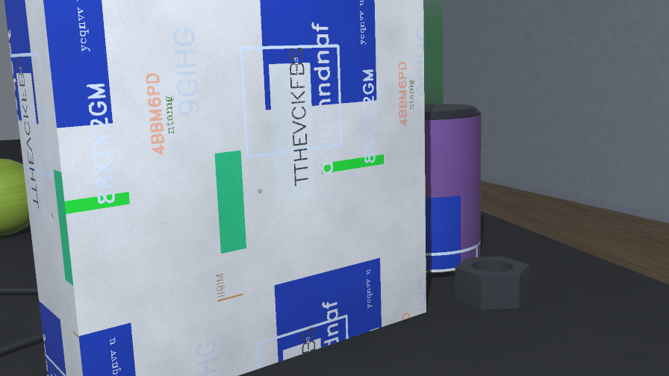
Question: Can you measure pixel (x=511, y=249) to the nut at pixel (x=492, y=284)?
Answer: 13.2 cm

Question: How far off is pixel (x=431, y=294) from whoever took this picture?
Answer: 44.0 cm

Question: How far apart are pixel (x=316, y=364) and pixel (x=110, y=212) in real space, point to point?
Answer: 12.6 cm

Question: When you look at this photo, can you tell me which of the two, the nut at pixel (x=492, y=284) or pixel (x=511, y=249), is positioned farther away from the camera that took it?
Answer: pixel (x=511, y=249)

